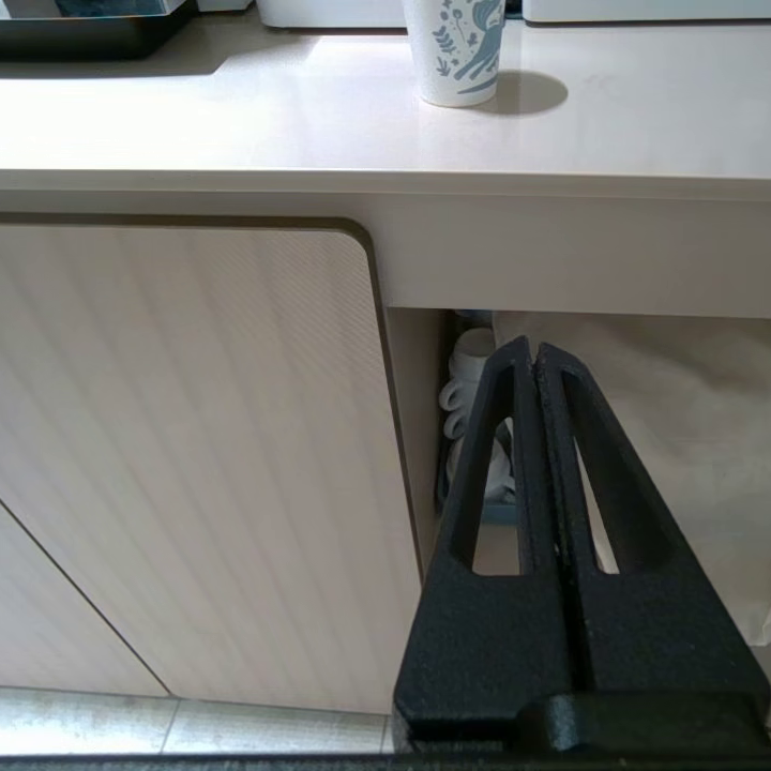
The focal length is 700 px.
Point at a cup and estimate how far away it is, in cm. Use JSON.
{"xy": [446, 55], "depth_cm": 43.6}
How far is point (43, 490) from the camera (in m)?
0.662
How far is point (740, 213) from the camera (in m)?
0.408
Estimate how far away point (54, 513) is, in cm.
69.3
